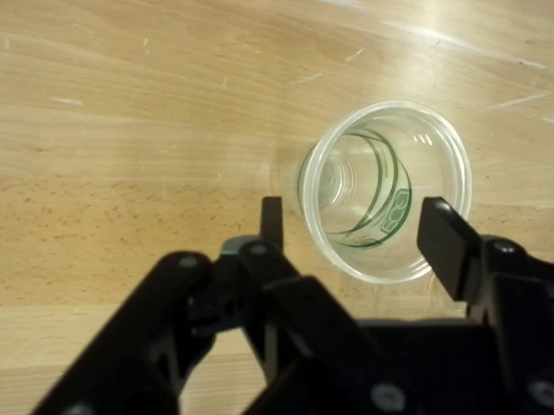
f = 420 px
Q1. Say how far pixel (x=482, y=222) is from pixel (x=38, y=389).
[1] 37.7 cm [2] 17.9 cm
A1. [1] 37.7 cm

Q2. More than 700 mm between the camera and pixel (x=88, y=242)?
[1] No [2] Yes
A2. [1] No

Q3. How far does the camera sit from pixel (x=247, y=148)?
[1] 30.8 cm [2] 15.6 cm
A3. [1] 30.8 cm

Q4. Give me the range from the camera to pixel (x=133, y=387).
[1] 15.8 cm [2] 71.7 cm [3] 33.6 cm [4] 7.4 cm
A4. [4] 7.4 cm

